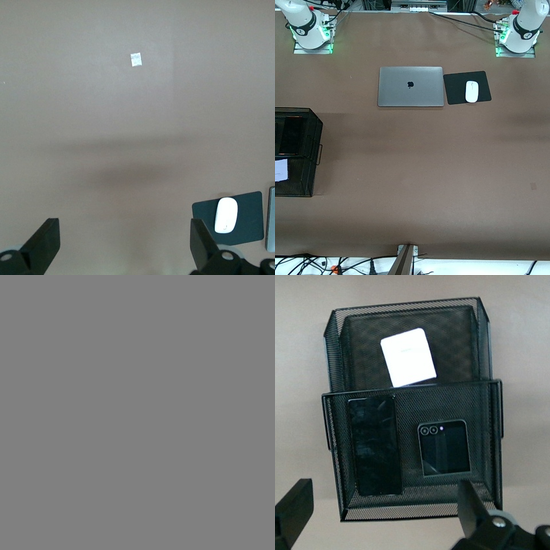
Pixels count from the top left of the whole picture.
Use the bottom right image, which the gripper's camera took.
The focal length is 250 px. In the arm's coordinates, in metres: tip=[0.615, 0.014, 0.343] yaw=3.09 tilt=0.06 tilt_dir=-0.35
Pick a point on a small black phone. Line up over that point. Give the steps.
Small black phone: at (443, 448)
Going straight down, the gripper lands at: (403, 420)
Offset right in the picture ≈ 0.059 m
Offset up in the picture ≈ -0.040 m
Picture right, in the arm's axes = (cos(yaw), sin(yaw)) = (cos(3.09), sin(3.09)) = (-0.999, 0.052)
Picture up, in the arm's axes = (-sin(yaw), cos(yaw)) = (-0.052, -0.999)
Move = offset right · picture right + offset up · picture up = 0.059 · (-0.999, 0.052) + (-0.040) · (-0.052, -0.999) = (-0.057, 0.043) m
Goal = tip + move = (0.615, 0.014) + (-0.057, 0.043) = (0.558, 0.057) m
Distance to move = √((-0.057)² + 0.043²) = 0.071 m
Lined up to begin with (within 0.02 m)? 0.071 ≥ 0.02, so no
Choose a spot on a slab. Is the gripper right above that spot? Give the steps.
Slab: at (375, 445)
Going straight down, the gripper lands at: (403, 420)
Offset right in the picture ≈ -0.042 m
Offset up in the picture ≈ -0.037 m
Picture right, in the arm's axes = (cos(yaw), sin(yaw)) = (cos(3.09), sin(3.09)) = (-0.999, 0.052)
Picture up, in the arm's axes = (-sin(yaw), cos(yaw)) = (-0.052, -0.999)
Move = offset right · picture right + offset up · picture up = -0.042 · (-0.999, 0.052) + (-0.037) · (-0.052, -0.999) = (0.044, 0.035) m
Goal = tip + move = (0.615, 0.014) + (0.044, 0.035) = (0.659, 0.049) m
Distance to move = √(0.044² + 0.035²) = 0.056 m
Lined up (within 0.02 m)? 0.056 ≥ 0.02, so no
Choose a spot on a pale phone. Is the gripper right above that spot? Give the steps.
Pale phone: at (408, 357)
Going straight down, the gripper lands at: (403, 420)
Offset right in the picture ≈ 0.007 m
Offset up in the picture ≈ 0.095 m
Picture right, in the arm's axes = (cos(yaw), sin(yaw)) = (cos(3.09), sin(3.09)) = (-0.999, 0.052)
Picture up, in the arm's axes = (-sin(yaw), cos(yaw)) = (-0.052, -0.999)
Move = offset right · picture right + offset up · picture up = 0.007 · (-0.999, 0.052) + 0.095 · (-0.052, -0.999) = (-0.012, -0.095) m
Goal = tip + move = (0.615, 0.014) + (-0.012, -0.095) = (0.603, -0.081) m
Distance to move = √((-0.012)² + (-0.095)²) = 0.096 m
Lined up (within 0.02 m)? 0.096 ≥ 0.02, so no
